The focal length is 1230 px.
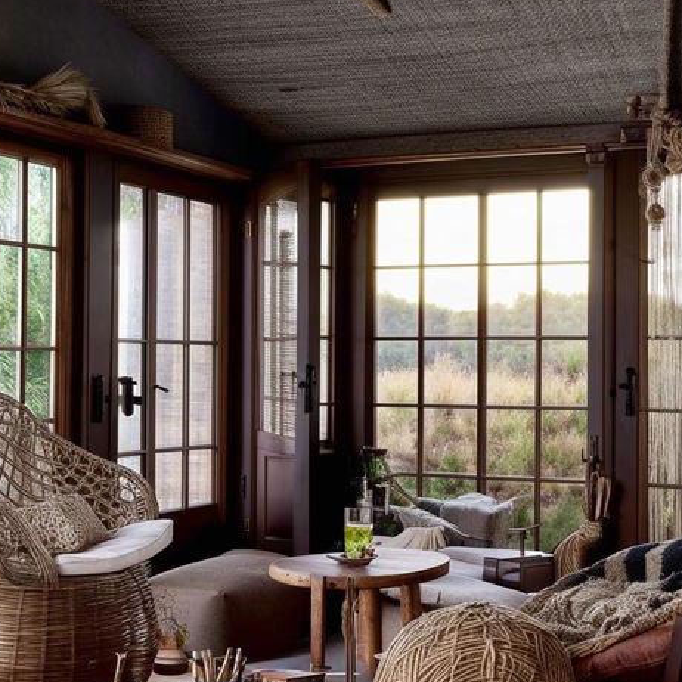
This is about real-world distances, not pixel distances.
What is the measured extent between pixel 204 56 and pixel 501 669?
3.27m

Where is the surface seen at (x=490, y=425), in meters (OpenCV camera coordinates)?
(0.74, 0.42, 6.05)

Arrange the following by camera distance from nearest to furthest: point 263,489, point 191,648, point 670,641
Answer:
point 670,641, point 191,648, point 263,489

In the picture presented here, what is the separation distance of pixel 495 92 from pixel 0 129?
2.05m

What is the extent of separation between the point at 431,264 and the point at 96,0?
1981 millimetres

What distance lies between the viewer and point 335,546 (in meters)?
5.78

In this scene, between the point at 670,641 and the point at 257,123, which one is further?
the point at 257,123

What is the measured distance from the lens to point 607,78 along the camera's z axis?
16.5ft

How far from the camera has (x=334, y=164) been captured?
579cm

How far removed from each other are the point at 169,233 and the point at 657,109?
220cm

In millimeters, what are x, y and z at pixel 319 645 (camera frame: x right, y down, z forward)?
(-68, 974, 3946)

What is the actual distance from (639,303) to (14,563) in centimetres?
288

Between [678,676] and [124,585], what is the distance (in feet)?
5.76

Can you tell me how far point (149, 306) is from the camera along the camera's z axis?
542 centimetres

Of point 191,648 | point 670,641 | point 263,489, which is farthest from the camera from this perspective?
point 263,489

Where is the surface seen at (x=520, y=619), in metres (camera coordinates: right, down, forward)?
(0.46, 0.72, 3.18)

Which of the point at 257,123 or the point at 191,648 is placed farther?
the point at 257,123

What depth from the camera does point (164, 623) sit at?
180 inches

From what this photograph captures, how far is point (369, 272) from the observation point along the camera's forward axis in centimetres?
614

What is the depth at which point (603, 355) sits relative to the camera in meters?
5.29

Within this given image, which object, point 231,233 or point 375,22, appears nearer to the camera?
point 375,22

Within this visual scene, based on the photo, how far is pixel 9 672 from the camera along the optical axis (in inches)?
145

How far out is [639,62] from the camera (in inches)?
192
